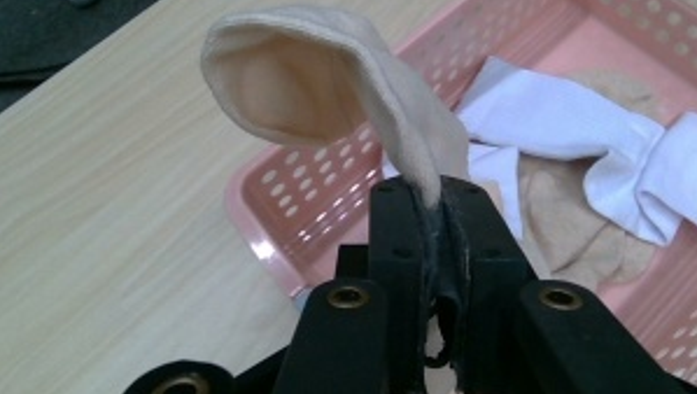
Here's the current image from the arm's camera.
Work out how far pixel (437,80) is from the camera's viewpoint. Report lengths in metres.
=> 0.317 metres.
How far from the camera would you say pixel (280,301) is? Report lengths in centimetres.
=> 30.8 centimetres.
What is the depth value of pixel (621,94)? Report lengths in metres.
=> 0.318 metres.
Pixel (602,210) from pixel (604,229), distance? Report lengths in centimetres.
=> 1.2 centimetres.
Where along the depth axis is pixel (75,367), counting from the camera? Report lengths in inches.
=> 12.1 inches.
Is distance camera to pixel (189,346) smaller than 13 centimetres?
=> No.
